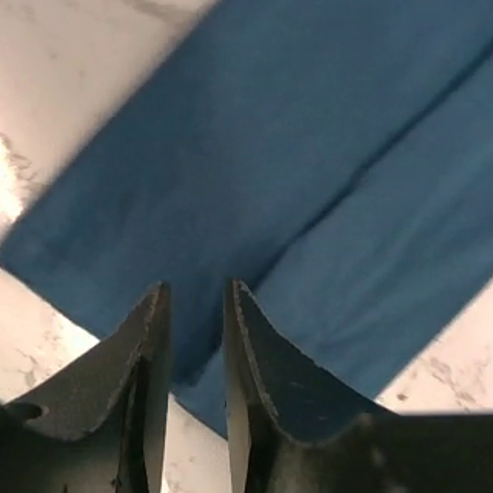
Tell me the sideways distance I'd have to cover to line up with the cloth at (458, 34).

right: 5.3in

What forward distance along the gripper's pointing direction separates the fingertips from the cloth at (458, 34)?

7.4in

